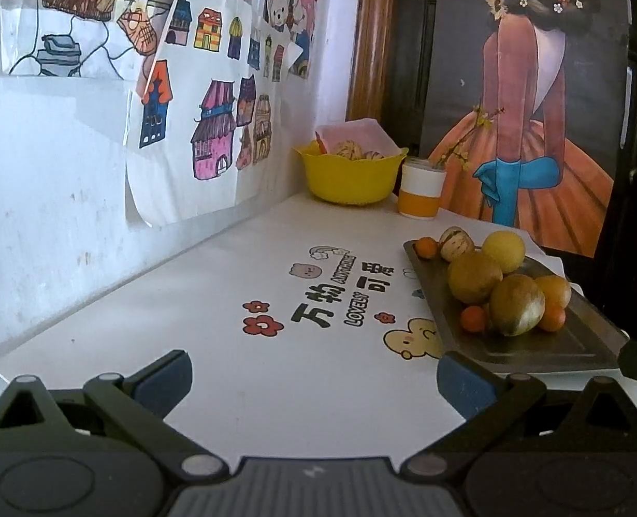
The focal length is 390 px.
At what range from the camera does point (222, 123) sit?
40.7 cm

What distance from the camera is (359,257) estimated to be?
461mm

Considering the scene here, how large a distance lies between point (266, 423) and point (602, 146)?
1126 millimetres

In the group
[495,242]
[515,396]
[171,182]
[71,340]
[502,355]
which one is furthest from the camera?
[495,242]

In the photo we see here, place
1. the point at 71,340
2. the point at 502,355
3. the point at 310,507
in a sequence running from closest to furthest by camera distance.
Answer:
the point at 310,507
the point at 71,340
the point at 502,355

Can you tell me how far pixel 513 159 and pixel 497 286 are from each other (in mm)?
776

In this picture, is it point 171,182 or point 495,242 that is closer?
point 171,182

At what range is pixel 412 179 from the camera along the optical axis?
0.67m

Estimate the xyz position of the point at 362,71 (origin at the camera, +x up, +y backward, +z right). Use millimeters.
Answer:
(402, -751, 96)

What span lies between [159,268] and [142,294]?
58 mm

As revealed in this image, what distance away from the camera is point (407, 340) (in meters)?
0.29

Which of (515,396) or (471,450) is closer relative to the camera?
(471,450)

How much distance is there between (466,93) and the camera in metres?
0.90

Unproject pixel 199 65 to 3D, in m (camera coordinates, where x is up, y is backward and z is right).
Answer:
(0.193, -0.337, -0.118)

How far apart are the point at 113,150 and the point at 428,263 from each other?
0.37 m

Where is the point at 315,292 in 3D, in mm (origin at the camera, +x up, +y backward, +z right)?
(-31, -356, -3)

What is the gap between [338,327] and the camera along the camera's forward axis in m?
0.30

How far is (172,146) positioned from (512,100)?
2.970 ft

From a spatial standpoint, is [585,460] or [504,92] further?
[504,92]

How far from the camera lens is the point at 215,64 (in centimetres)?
35.7

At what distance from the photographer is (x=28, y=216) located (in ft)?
0.66

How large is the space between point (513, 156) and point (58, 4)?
103.4 cm

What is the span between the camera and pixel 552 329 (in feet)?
1.02
